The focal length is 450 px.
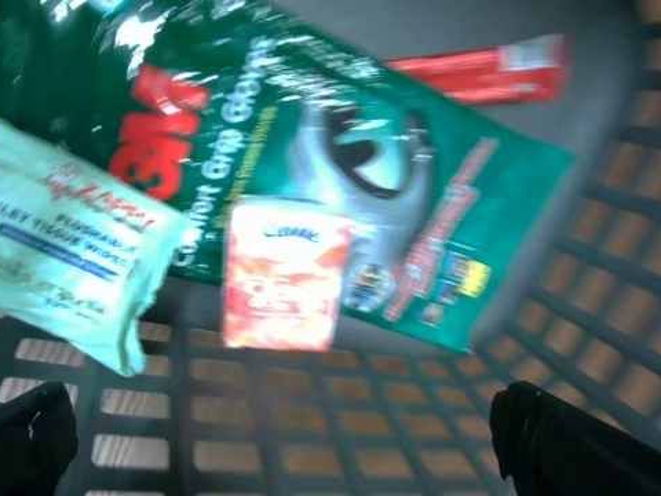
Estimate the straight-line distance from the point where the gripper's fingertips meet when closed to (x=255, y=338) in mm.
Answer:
138

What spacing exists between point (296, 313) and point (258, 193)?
66mm

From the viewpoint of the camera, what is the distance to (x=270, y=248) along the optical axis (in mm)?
215

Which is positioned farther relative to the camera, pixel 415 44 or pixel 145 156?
pixel 415 44

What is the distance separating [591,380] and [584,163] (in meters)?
0.128

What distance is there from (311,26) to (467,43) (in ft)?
0.273

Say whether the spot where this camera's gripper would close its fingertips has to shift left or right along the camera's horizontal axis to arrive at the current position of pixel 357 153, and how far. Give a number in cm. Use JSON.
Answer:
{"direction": "right", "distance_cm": 2.2}

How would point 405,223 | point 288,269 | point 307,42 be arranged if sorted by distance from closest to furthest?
point 307,42 → point 288,269 → point 405,223

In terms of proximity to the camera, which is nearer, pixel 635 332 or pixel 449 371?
pixel 635 332

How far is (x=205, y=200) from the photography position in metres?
0.209

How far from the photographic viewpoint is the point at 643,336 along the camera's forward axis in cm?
24.7

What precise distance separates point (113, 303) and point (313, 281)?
96mm

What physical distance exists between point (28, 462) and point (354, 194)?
18.1 cm

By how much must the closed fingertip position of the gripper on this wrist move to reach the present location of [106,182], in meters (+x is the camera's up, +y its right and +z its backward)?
(0.062, -0.085, -0.085)

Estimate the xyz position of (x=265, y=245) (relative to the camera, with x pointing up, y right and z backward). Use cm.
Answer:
(0.1, -3.2, -21.4)

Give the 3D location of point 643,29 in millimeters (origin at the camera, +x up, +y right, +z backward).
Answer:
(115, 164, -250)

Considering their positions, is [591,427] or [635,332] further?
[635,332]

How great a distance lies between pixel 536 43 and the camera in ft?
0.795

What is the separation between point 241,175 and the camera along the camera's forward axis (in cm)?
21.0

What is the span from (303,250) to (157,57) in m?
0.108

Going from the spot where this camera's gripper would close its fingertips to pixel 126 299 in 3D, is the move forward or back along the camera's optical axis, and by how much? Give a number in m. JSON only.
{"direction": "forward", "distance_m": 0.090}

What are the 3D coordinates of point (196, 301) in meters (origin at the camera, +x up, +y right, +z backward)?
(-0.028, -0.071, -0.231)

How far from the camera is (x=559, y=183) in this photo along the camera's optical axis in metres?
0.279

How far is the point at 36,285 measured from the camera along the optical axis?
0.554 feet

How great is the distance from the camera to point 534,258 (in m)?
0.292

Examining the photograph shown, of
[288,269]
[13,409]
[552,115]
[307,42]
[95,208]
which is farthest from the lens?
[552,115]

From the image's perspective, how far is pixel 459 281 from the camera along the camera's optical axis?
275 mm
